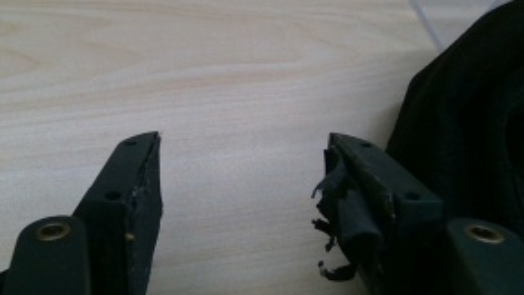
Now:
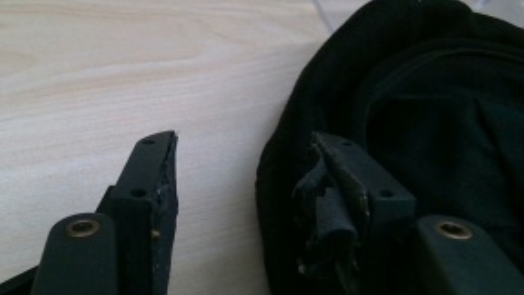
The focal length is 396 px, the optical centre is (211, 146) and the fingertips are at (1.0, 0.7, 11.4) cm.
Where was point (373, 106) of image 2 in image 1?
[510, 117]
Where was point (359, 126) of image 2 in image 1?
[497, 138]
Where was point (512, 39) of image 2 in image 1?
out of view
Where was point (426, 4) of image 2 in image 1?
out of view
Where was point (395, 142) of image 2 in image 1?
out of view
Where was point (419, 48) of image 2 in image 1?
out of view
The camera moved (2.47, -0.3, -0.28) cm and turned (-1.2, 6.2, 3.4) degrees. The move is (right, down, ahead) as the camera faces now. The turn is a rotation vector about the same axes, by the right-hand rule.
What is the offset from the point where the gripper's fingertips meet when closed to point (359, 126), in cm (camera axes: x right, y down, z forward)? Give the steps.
Match in image 1: (497, 138)
Lens distortion: small
With the camera's turn undone = (497, 138) rotated by (1.2, -6.2, -3.4) degrees = (435, 116)
Disparity in x = 435 - 359 = 76 px
Pixels from centre = 435 - 211 = 224 px
Depth = (focal length * move right - pixels from centre * move ahead) / disparity = (396 * 2.47 - 224 * (-0.28)) / 76 = (978.12 - (-62.72)) / 76 = 1040.84 / 76 = 13.7 cm
Right of the camera = (x - centre x) * depth / focal length = (359 - 211) * 13.7 / 396 = 5.1 cm
Down from the camera = (y - centre y) * depth / focal length = (126 - 146) * 13.7 / 396 = -0.7 cm
From the fingertips = (right, down, depth) - fingertips = (5.1, -0.7, 13.7) - (1.0, 0.7, 11.4) = (4.1, -1.4, 2.3) cm
Between the fingers? no
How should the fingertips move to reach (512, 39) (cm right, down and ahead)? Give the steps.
Match in image 1: out of view, so can't triangulate
Depth by eye ≈ 18.7 cm
Right of the camera ≈ 14.4 cm
Down from the camera ≈ -5.1 cm
From the fingertips = (right, down, depth) - fingertips = (14.4, -5.1, 18.7) - (1.0, 0.7, 11.4) = (13.4, -5.8, 7.3) cm
Between the fingers? no
